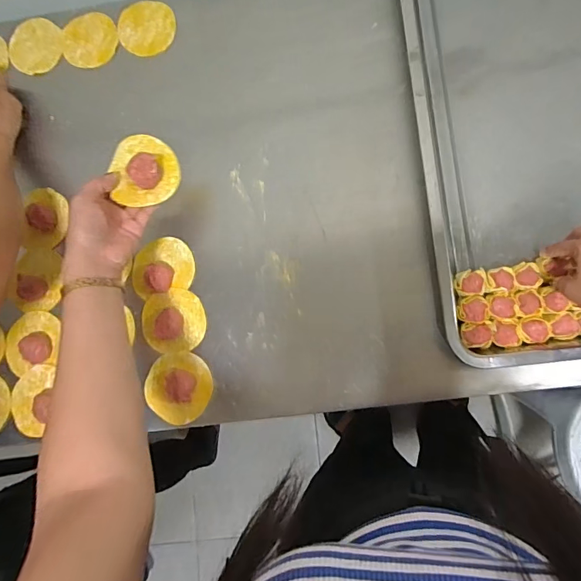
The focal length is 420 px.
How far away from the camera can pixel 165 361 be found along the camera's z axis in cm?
55.3

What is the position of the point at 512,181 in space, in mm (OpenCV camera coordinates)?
(277, -135, 493)

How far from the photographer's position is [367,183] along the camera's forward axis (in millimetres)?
523

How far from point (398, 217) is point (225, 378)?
0.295 meters

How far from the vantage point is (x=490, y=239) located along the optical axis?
488mm

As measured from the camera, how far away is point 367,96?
53.1 centimetres

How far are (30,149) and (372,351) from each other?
1.789 ft

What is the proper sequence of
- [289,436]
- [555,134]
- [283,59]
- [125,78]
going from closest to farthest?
1. [555,134]
2. [283,59]
3. [125,78]
4. [289,436]

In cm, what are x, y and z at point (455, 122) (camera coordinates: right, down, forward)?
(21.2, -21.6, 51.6)

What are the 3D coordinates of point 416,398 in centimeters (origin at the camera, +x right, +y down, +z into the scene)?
(15.3, 13.0, 50.0)

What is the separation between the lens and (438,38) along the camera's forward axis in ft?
1.746

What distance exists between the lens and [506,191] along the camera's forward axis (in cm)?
49.3

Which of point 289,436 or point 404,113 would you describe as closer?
point 404,113

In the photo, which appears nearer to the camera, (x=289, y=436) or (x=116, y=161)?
(x=116, y=161)

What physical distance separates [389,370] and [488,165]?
28.5 centimetres

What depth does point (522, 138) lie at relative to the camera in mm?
499

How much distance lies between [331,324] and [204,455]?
93.7cm

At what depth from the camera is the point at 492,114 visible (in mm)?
510

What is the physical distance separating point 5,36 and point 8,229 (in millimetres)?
348

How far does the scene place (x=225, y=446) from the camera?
131.7 cm

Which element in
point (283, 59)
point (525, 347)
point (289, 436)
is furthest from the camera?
point (289, 436)

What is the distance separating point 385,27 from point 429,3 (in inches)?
2.55

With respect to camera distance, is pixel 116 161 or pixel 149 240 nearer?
pixel 116 161
